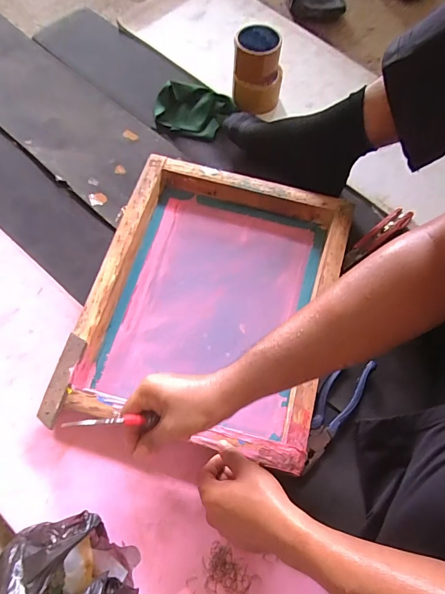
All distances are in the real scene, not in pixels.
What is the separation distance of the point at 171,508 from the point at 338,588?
23.3cm

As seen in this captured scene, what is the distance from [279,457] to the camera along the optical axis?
1.441 ft

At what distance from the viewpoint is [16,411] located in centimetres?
48.1

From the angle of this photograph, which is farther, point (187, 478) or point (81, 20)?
point (81, 20)

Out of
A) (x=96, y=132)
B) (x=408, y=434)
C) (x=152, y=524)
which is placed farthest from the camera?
(x=96, y=132)

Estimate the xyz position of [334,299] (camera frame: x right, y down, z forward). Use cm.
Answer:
(10.7, 1.2, 37.0)

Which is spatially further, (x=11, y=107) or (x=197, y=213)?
(x=11, y=107)

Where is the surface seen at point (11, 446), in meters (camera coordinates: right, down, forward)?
(-0.289, 0.210, 0.455)

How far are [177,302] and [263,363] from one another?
25.7cm

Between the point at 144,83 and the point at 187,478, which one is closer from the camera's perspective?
the point at 187,478

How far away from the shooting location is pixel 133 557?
0.365 m

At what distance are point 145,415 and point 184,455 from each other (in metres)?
0.133

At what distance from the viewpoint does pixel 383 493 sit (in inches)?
17.14

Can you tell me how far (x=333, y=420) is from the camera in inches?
19.46

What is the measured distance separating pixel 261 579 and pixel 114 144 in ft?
2.441

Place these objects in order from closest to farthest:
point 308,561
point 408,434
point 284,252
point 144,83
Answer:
point 308,561, point 408,434, point 284,252, point 144,83

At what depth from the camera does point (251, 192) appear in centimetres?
67.5

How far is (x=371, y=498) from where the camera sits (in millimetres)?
429

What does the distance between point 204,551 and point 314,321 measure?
0.316 metres

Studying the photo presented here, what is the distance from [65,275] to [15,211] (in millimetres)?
157

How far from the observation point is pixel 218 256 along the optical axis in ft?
2.101

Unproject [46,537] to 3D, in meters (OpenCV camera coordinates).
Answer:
(-0.180, 0.245, 0.315)

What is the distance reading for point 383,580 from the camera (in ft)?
0.869
